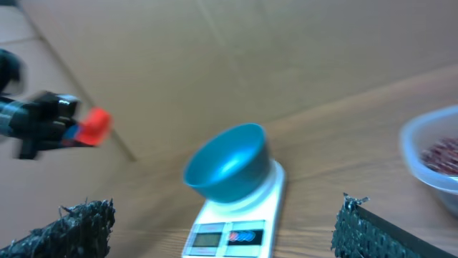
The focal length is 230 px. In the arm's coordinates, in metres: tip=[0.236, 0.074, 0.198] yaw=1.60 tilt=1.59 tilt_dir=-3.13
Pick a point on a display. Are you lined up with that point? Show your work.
Display: pixel (207, 239)
Spot straight below the gripper: below the picture
Error right in the picture ≈ -0.146 m
Error up in the picture ≈ 0.200 m
Picture right, in the arm's axes = (cos(yaw), sin(yaw)) = (cos(1.60), sin(1.60)) = (-0.029, 1.000)
Picture up, in the arm's axes = (-sin(yaw), cos(yaw)) = (-1.000, -0.029)
Move = error right · picture right + error up · picture up = -0.146 · (-0.029, 1.000) + 0.200 · (-1.000, -0.029) = (-0.196, -0.152) m
New position = tip + move = (0.236, 0.074) + (-0.196, -0.152) = (0.040, -0.078) m
Distance to move = √((-0.196)² + (-0.152)²) = 0.248 m
Lined up (within 0.02 m)? 0.248 ≥ 0.02, so no
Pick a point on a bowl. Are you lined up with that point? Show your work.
Bowl: pixel (223, 164)
Spot straight below the gripper: below the picture
Error right in the picture ≈ -0.102 m
Error up in the picture ≈ 0.345 m
Picture right, in the arm's axes = (cos(yaw), sin(yaw)) = (cos(1.60), sin(1.60)) = (-0.029, 1.000)
Picture up, in the arm's axes = (-sin(yaw), cos(yaw)) = (-1.000, -0.029)
Move = error right · picture right + error up · picture up = -0.102 · (-0.029, 1.000) + 0.345 · (-1.000, -0.029) = (-0.342, -0.112) m
New position = tip + move = (0.236, 0.074) + (-0.342, -0.112) = (-0.106, -0.038) m
Distance to move = √((-0.342)² + (-0.112)²) = 0.360 m
Lined up (within 0.02 m)? 0.360 ≥ 0.02, so no
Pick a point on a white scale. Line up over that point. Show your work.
White scale: pixel (232, 230)
Spot straight below the gripper: below the picture
Error right in the picture ≈ -0.099 m
Error up in the picture ≈ 0.195 m
Picture right, in the arm's axes = (cos(yaw), sin(yaw)) = (cos(1.60), sin(1.60)) = (-0.029, 1.000)
Picture up, in the arm's axes = (-sin(yaw), cos(yaw)) = (-1.000, -0.029)
Move = error right · picture right + error up · picture up = -0.099 · (-0.029, 1.000) + 0.195 · (-1.000, -0.029) = (-0.192, -0.105) m
New position = tip + move = (0.236, 0.074) + (-0.192, -0.105) = (0.044, -0.031) m
Distance to move = √((-0.192)² + (-0.105)²) = 0.219 m
Lined up before the move (within 0.02 m)? 0.219 ≥ 0.02, so no
